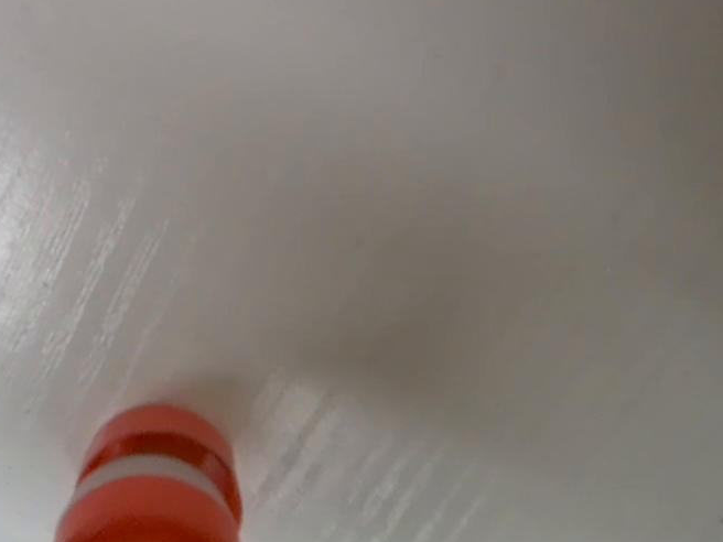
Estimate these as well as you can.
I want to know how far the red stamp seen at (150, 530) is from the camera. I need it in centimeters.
8.8
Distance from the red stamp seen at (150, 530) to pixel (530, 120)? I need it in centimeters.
7.7
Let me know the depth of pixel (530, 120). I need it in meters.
0.120
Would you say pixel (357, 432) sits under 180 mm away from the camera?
Yes
